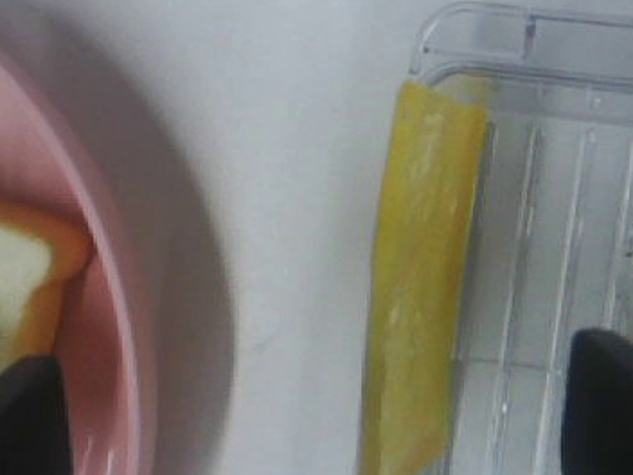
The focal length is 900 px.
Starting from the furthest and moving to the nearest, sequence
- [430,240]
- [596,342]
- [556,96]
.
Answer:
[556,96]
[430,240]
[596,342]

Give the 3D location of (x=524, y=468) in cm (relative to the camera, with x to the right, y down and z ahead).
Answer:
(4.7, 5.3, 21.2)

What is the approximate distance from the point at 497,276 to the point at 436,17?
0.200ft

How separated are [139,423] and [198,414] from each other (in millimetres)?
34

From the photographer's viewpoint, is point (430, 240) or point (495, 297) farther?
point (495, 297)

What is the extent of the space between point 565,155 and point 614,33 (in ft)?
0.10

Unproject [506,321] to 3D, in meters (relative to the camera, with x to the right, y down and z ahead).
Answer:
(0.043, 0.019, 0.209)

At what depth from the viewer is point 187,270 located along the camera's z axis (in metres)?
0.22

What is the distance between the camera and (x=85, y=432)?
219 mm

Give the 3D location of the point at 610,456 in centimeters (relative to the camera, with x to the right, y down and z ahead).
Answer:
(3.4, 2.5, 10.7)

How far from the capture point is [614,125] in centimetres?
20.0

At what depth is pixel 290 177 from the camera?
21.4 centimetres

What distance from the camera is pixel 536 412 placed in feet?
0.69

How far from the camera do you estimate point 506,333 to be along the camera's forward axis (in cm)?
20.9

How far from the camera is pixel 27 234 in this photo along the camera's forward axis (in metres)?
0.20

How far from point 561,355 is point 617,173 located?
43mm

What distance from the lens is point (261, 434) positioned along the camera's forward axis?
0.22 meters

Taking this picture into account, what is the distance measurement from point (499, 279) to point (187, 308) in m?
0.07

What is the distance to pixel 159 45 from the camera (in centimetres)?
21.6

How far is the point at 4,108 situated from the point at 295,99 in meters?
0.07

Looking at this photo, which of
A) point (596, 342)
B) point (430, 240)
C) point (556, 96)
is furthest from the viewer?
point (556, 96)
